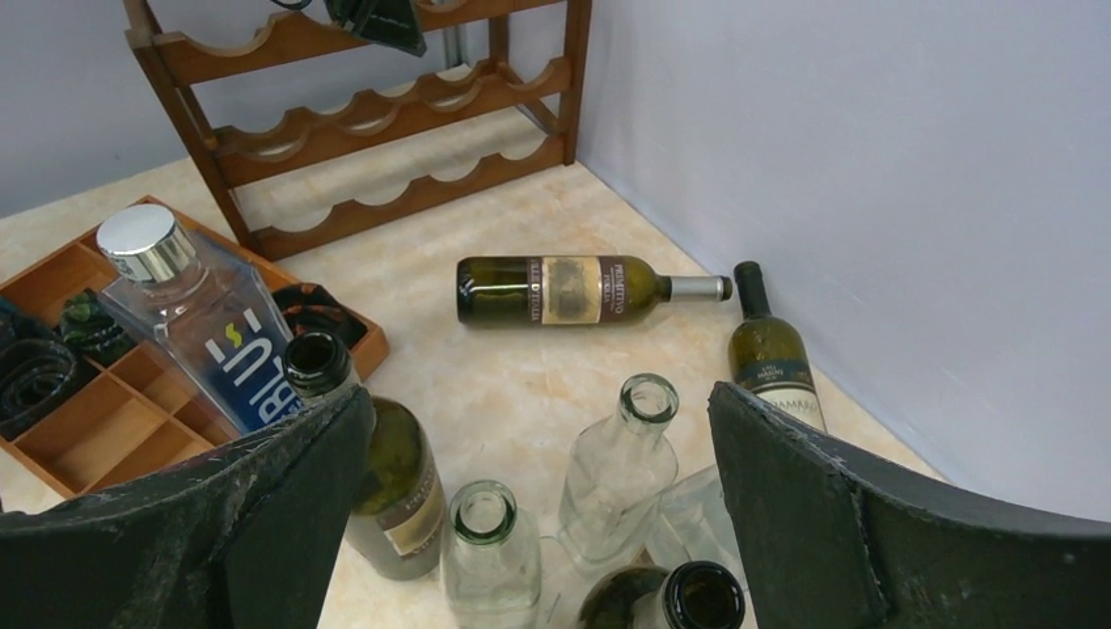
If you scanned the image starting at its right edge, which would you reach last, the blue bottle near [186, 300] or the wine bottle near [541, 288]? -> the blue bottle
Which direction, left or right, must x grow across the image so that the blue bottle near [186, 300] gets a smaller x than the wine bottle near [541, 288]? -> right
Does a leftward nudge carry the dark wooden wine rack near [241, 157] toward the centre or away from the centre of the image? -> away from the centre
